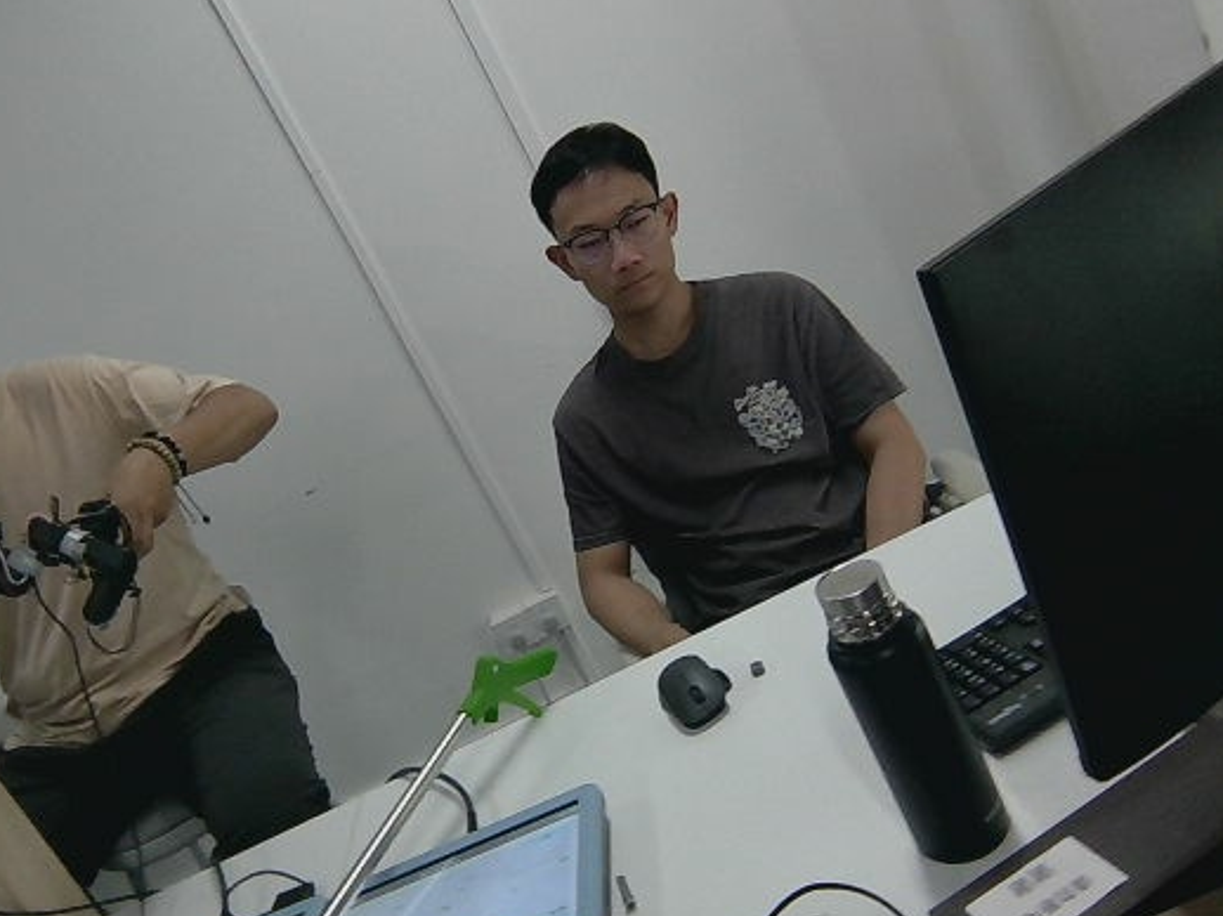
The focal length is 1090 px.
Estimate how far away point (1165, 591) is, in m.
0.59
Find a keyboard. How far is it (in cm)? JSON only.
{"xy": [999, 671], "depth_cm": 91.5}
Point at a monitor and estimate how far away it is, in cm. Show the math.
Pixel: (1110, 317)
Endpoints: (1104, 145), (1104, 777)
Span in pixels = 777 - 145 = 632 px
Physical span ~ 33.9 cm
Distance = focal length * physical span / span in pixels = 1090 * 33.9 / 632 = 58.5 cm
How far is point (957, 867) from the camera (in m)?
0.78
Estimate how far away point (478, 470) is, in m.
2.47
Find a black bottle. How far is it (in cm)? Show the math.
Pixel: (884, 659)
Endpoints: (840, 568), (978, 856)
Span in pixels = sqrt((978 - 840)**2 + (856 - 568)**2) = 319 px
Physical span ~ 23.0 cm
Distance = focal length * physical span / span in pixels = 1090 * 23.0 / 319 = 78.6 cm
